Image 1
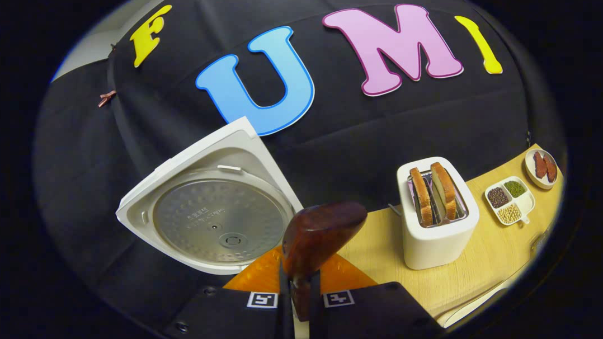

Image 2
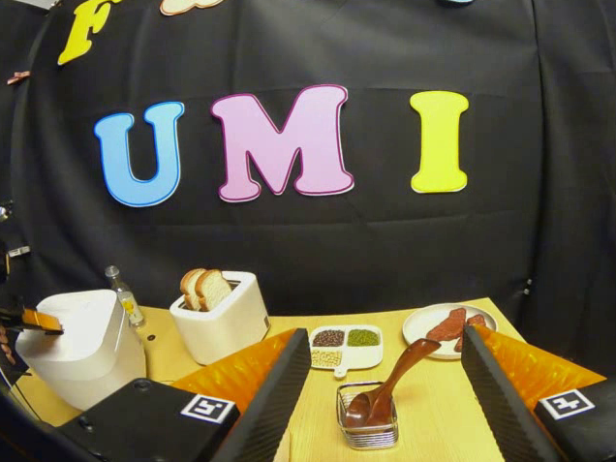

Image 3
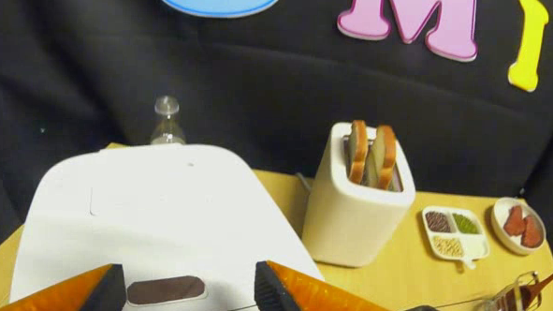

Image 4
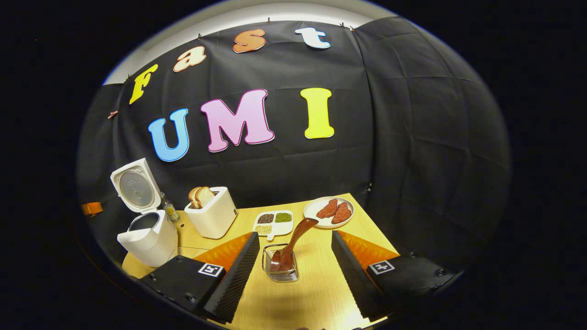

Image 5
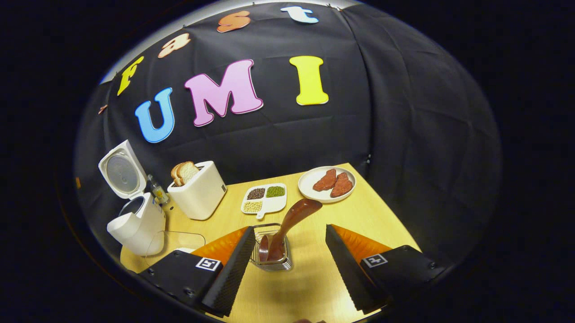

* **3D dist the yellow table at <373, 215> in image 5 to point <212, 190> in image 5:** 53.9 cm
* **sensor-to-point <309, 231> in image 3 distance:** 45.2 cm
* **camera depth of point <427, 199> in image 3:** 63.2 cm
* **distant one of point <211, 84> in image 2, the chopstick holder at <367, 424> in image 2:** point <211, 84> in image 2
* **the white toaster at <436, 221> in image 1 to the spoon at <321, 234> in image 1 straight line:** 26.2 cm
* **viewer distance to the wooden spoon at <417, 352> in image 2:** 33.8 cm
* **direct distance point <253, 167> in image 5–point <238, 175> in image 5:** 9.8 cm
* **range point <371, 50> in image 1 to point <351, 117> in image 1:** 21.2 cm
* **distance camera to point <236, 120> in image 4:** 65.1 cm
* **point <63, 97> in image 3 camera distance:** 56.2 cm
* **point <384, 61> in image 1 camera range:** 33.6 cm
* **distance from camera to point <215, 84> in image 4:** 56.1 cm
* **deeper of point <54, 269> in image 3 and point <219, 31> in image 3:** point <219, 31> in image 3
